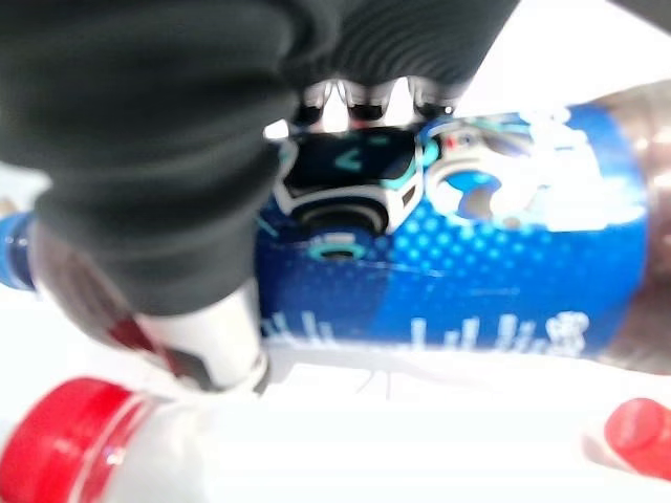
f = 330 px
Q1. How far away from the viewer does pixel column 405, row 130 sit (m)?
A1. 0.099 meters

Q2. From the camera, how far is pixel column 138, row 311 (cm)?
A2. 8.2 centimeters

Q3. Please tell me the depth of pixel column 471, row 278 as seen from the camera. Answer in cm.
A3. 8.9 centimeters

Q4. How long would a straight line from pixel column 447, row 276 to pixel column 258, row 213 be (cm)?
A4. 5.9 centimeters

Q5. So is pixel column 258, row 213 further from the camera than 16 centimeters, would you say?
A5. no

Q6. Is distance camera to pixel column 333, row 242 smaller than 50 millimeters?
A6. no

